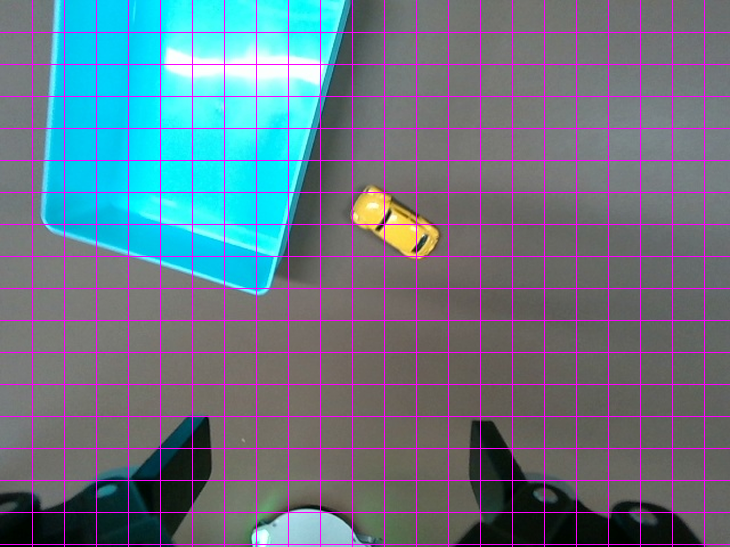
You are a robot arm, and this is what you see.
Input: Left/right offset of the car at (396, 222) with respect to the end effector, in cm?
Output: 4.1 cm right, roughly.
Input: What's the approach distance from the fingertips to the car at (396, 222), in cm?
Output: 34.5 cm or so.
